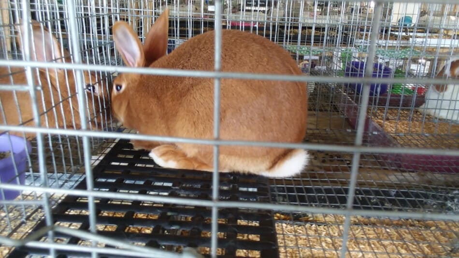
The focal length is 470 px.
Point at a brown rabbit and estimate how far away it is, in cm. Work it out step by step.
Location: (198, 101)
Endpoints: (120, 75), (305, 133)
Size in pixels = sqrt((305 - 120)^2 + (133 - 75)^2) = 194 px
Physical size: about 33.7 cm
Distance from the camera = focal length * physical size / size in pixels = 470 * 33.7 / 194 = 81.6 cm
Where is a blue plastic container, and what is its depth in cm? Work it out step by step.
Location: (360, 72)
Endpoints: (344, 70), (388, 84)
Size in pixels = sqrt((388 - 344)^2 + (84 - 70)^2) = 46 px
Physical size: about 13.2 cm
Distance from the camera = focal length * physical size / size in pixels = 470 * 13.2 / 46 = 134.9 cm
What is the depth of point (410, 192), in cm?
88.5
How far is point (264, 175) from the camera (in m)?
0.834
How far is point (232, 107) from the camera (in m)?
0.763
